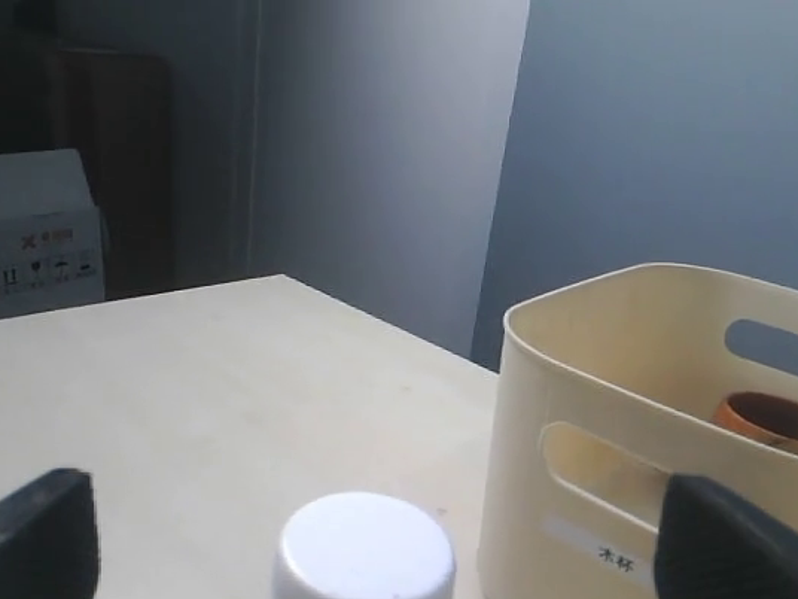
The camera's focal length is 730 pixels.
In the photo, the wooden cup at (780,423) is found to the right of the gripper.
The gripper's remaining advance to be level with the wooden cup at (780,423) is 11 in.
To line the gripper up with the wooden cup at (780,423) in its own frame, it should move 9 in right and 5 in down.
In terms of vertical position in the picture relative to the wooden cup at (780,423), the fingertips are further down.
